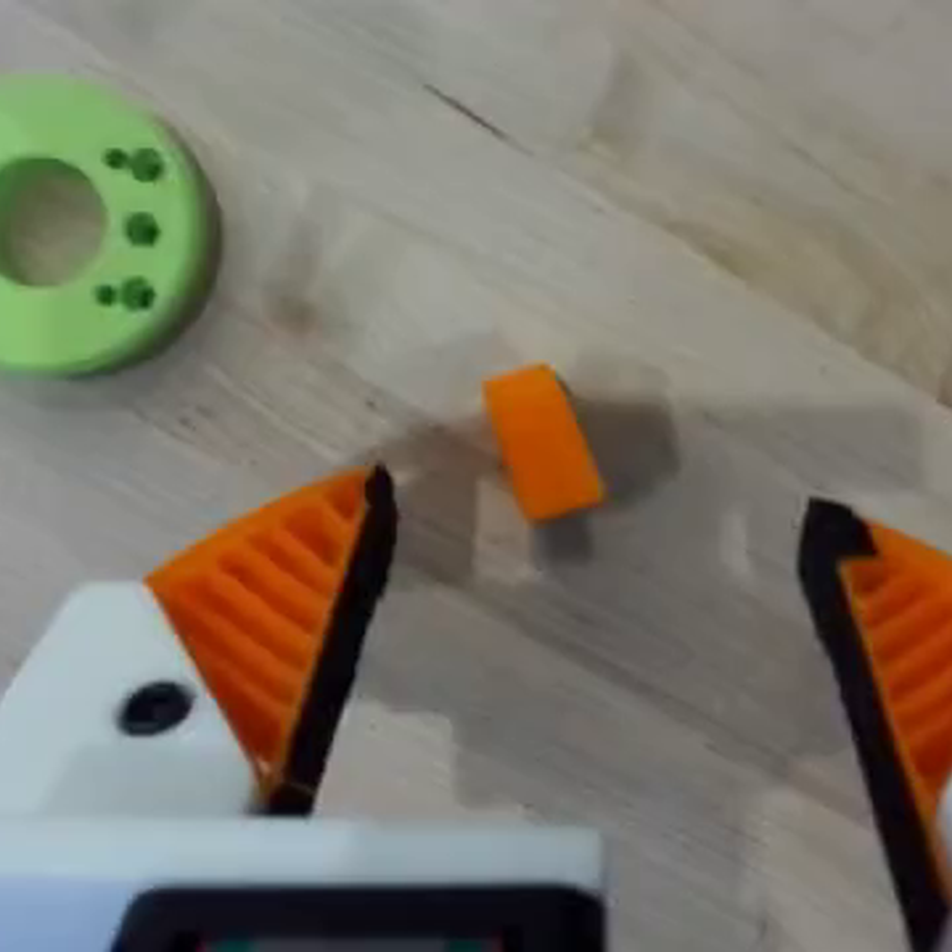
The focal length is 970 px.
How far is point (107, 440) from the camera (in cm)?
29.8
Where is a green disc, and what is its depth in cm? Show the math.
Location: (22, 122)
Edge pixels: (46, 78), (46, 374)
Size in pixels = 374 - 78 = 296 px
Actual size: about 8.6 cm
Distance from the camera = focal length * actual size / size in pixels = 970 * 8.6 / 296 = 28.2 cm
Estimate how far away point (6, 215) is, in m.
0.29
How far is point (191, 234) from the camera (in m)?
0.28
